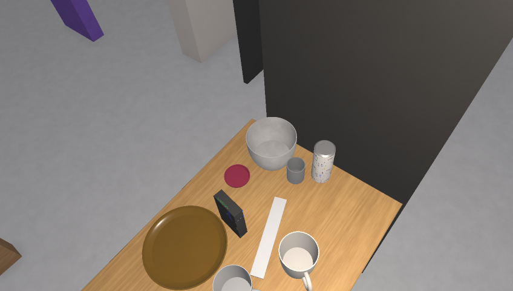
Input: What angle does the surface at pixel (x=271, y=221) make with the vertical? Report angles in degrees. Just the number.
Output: 90
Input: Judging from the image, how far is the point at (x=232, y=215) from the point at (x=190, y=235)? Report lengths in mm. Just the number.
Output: 178
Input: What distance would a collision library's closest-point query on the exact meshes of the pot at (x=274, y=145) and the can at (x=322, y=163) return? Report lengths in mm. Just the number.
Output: 55
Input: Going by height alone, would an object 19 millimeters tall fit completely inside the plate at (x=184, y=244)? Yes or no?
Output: no
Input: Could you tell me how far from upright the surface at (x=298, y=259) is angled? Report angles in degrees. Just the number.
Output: 90
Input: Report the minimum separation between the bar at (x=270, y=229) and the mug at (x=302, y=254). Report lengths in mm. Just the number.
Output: 30
